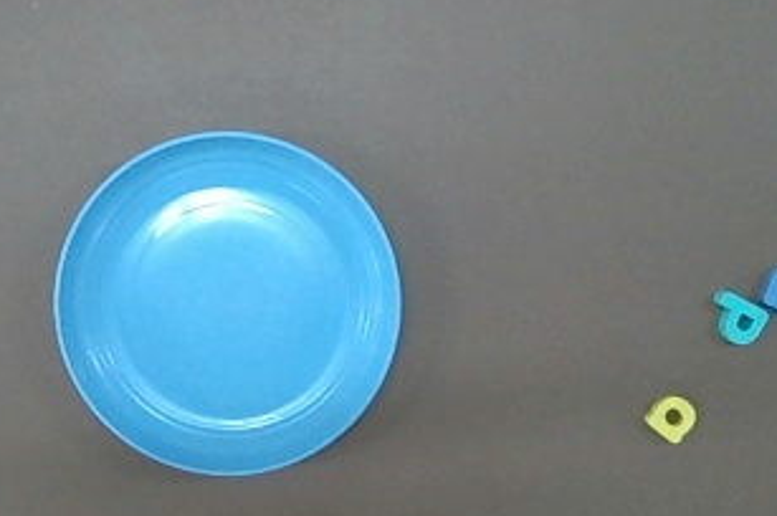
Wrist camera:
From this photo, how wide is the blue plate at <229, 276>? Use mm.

196 mm.

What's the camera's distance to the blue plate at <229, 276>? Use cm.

57.5 cm.

